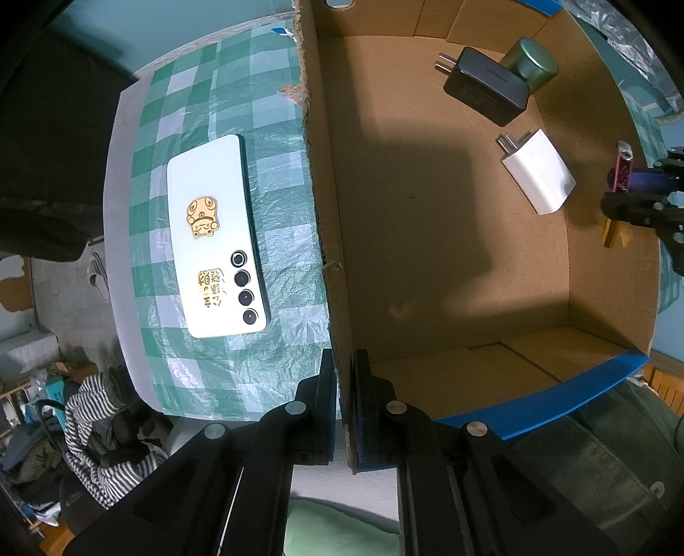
**Question:** Find the depth of the white phone at (216, 238). Reply in plain English.
**Answer:** I'd say 18.9 cm.

**Question:** From where this photo was taken, how far away is the green checked cloth at (274, 111)? Reply in plain English.
**Answer:** Somewhere near 17.8 cm.

**Question:** Please tell me the depth of the spot at (280, 219) as seen from the camera. Reply in plain English.
**Answer:** Somewhere near 19.0 cm.

**Question:** how far away is the spot at (481, 175) from the camera in this shot
Reply in plain English.
**Answer:** It's roughly 17.9 cm from the lens.

**Question:** For this image, is the camera closer to the spot at (558, 323) or not, when compared with the spot at (499, 365)? Return a boolean.
**Answer:** false

**Question:** Not the pixel distance, the real one: how far is the green checked cloth at (274, 111) from the white phone at (216, 238)? Reply in plain English.
**Answer:** It comes to 11.6 cm.

**Question:** Could you estimate how far the spot at (126, 260) is from the camera? Reply in plain English.
**Answer:** Its depth is about 19.8 cm.

**Question:** Guess how far the spot at (163, 155) is from the lens. Reply in plain English.
**Answer:** I'd estimate 18.4 cm.

